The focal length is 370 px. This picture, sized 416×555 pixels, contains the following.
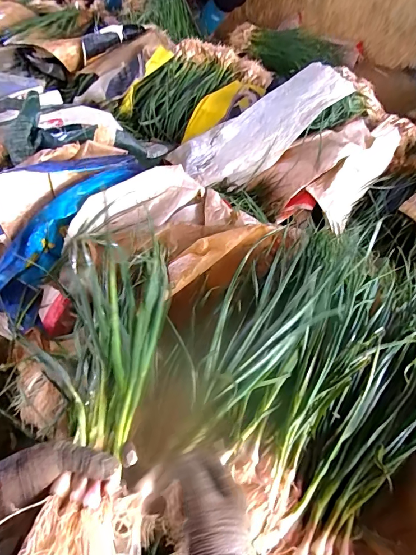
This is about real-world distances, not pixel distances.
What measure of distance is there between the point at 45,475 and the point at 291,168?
1.011 meters

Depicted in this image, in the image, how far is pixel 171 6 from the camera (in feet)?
6.278

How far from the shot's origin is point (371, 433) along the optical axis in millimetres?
544

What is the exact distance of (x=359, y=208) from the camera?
1208 mm

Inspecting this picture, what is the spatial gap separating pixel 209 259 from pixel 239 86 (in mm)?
1039

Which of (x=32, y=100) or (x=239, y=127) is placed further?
(x=239, y=127)

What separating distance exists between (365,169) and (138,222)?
784 mm

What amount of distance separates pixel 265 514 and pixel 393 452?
21.4 cm

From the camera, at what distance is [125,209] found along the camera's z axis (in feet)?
2.694

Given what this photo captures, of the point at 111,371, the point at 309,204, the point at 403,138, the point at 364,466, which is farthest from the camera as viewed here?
the point at 403,138

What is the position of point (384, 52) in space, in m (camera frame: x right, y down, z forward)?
(1.131, -1.439, 2.373)

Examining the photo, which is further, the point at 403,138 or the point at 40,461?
the point at 403,138

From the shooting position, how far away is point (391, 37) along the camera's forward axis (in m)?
2.307

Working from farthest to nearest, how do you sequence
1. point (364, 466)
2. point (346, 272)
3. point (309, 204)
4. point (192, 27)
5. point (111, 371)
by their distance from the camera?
point (192, 27) → point (309, 204) → point (346, 272) → point (364, 466) → point (111, 371)

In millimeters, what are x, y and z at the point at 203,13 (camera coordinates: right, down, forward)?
(-30, -1644, 2314)

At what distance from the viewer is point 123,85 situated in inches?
56.35

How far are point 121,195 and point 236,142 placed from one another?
475 millimetres

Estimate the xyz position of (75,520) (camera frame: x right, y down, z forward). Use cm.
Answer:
(-11.0, 20.3, 30.9)

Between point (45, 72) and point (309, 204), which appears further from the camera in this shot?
point (45, 72)

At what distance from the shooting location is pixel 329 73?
1.231m

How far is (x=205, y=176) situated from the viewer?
1.132 metres

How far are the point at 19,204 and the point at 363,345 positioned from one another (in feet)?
2.228

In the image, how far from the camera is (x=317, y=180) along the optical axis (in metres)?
1.098
